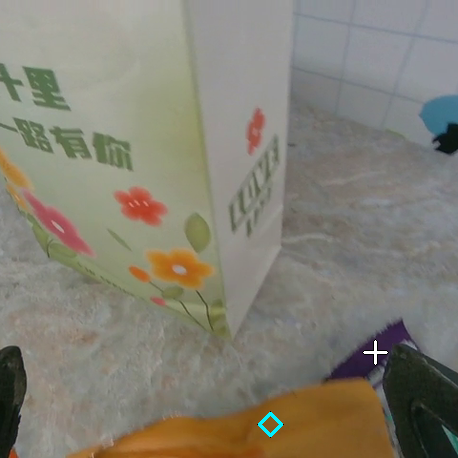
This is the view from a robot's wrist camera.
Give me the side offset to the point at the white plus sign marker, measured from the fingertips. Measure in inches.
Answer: Right: 4.8 inches
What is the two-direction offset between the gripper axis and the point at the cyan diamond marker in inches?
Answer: Right: 1.3 inches and down: 3.4 inches
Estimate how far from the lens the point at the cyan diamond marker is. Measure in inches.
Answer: 6.9 inches
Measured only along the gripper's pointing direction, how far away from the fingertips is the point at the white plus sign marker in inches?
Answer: 5.1 inches
